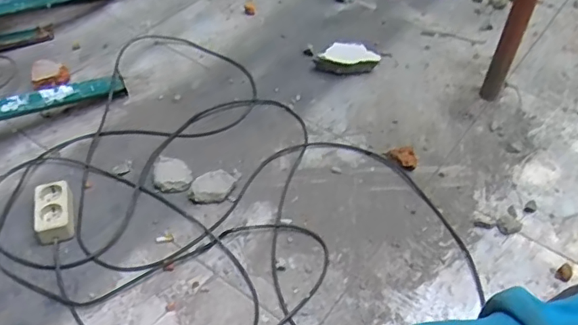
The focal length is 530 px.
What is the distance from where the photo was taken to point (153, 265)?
0.887m

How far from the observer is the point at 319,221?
957mm

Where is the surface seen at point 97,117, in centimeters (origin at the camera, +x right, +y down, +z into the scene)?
(-40.3, -9.5, 112.2)

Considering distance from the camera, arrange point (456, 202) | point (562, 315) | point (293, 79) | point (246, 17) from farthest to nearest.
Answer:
point (246, 17), point (293, 79), point (456, 202), point (562, 315)

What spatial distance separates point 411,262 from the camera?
91.4 centimetres

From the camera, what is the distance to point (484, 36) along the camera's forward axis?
139.1 centimetres

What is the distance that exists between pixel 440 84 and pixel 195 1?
0.700m

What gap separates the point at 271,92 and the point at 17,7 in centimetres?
60.4

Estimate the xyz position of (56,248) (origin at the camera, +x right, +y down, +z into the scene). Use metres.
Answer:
(-0.390, 0.145, 0.896)

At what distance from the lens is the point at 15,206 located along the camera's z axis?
0.952 meters

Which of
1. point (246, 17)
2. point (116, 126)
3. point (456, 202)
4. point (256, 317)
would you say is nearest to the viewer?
point (256, 317)

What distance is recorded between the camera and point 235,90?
3.943ft

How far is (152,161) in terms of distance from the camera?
103.2 centimetres

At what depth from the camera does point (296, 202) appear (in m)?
0.987

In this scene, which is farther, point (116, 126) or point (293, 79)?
point (293, 79)

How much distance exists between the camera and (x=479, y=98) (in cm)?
120.9

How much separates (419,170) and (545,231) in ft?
0.816

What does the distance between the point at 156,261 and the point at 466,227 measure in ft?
1.798

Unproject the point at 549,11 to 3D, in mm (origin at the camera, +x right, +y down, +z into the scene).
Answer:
(739, -428, 1517)

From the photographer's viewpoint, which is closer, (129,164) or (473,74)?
(129,164)

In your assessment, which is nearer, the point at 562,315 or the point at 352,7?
the point at 562,315

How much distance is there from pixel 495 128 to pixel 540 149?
0.099 m

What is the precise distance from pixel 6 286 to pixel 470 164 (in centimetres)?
86.6
